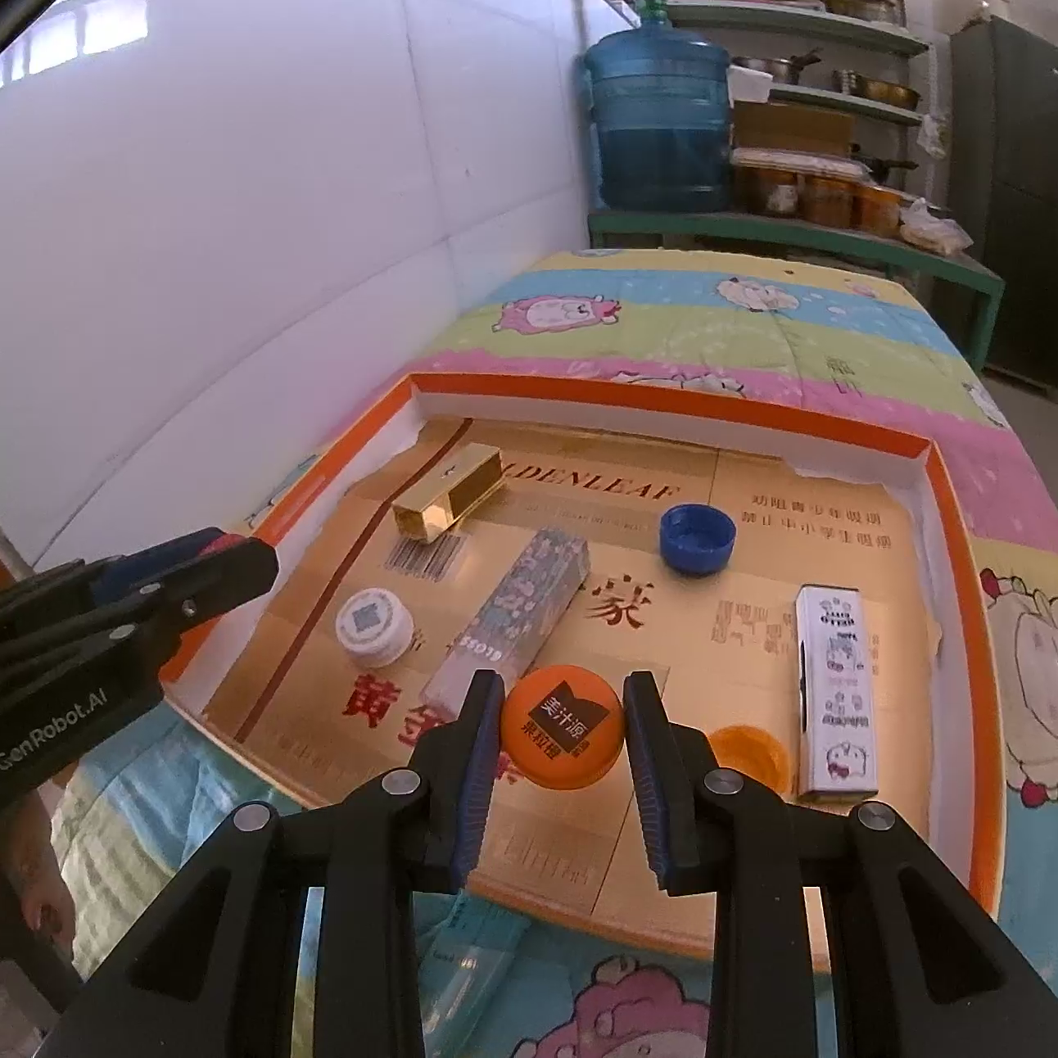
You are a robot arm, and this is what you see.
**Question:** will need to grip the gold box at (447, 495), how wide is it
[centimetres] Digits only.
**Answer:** 2.7

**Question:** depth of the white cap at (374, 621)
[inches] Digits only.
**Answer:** 7.1

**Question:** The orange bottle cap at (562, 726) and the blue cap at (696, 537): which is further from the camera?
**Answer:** blue cap

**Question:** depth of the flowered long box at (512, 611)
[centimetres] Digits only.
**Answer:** 16.7

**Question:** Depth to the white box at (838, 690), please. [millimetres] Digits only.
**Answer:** 143

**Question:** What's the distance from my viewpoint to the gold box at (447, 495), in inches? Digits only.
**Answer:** 8.3

